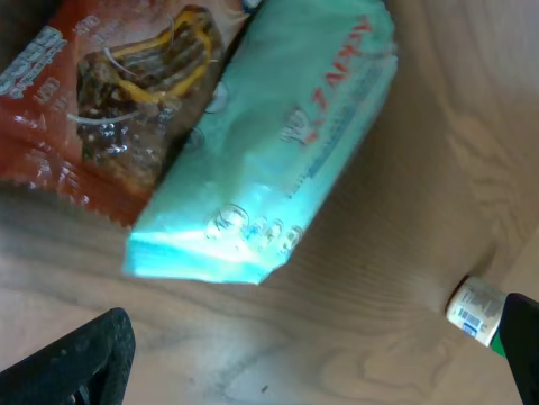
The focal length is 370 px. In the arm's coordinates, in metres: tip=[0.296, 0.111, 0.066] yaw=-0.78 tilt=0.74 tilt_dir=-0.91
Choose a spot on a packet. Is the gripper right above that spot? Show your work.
Packet: at (78, 124)
Going straight down, the gripper lands at: (220, 256)
Offset right in the picture ≈ -0.028 m
Offset up in the picture ≈ 0.050 m
Picture right, in the arm's axes = (cos(yaw), sin(yaw)) = (cos(-0.78), sin(-0.78)) = (0.711, -0.703)
Picture up, in the arm's axes = (-sin(yaw), cos(yaw)) = (0.703, 0.711)
Move = offset right × picture right + offset up × picture up = -0.028 × (0.711, -0.703) + 0.050 × (0.703, 0.711) = (0.015, 0.055) m
Target = tip + move = (0.296, 0.111) + (0.015, 0.055) = (0.311, 0.166) m
Distance to move = √(0.015² + 0.055²) = 0.057 m
Lined up (within 0.02 m)? 0.057 ≥ 0.02, so no
